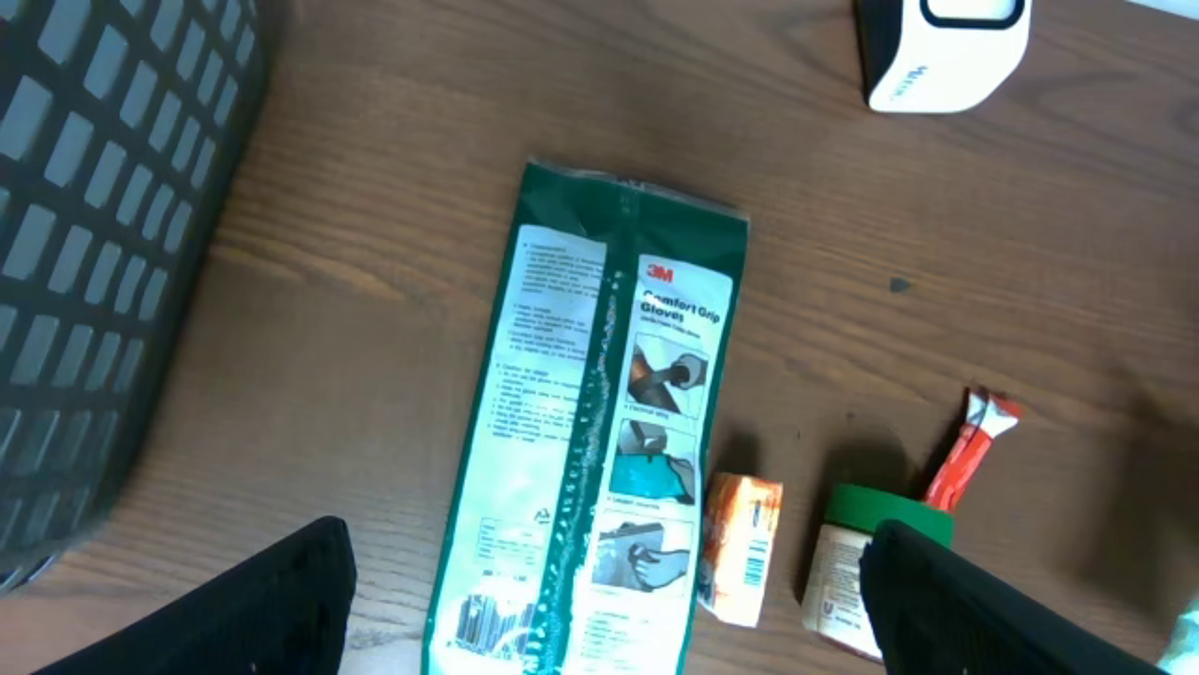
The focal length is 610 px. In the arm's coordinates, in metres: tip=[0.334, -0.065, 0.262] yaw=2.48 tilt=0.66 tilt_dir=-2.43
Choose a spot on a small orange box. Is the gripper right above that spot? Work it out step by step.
Small orange box: pixel (742, 509)
Where the gripper would land: (534, 484)
Gap right in the picture ~ 0.110 m
Gap up in the picture ~ -0.012 m
Picture right, in the arm's axes = (cos(yaw), sin(yaw)) = (cos(2.48), sin(2.48)) = (-0.789, 0.614)
Picture up, in the arm's axes = (-sin(yaw), cos(yaw)) = (-0.614, -0.789)
Move = gap right * picture right + gap up * picture up = 0.110 * (-0.789, 0.614) + (-0.012) * (-0.614, -0.789) = (-0.079, 0.077) m
Target = tip + move = (0.334, -0.065) + (-0.079, 0.077) = (0.255, 0.012) m
Distance to move = sqrt((-0.079)**2 + 0.077**2) = 0.110 m
Lined up (within 0.02 m)? 0.110 >= 0.02, so no
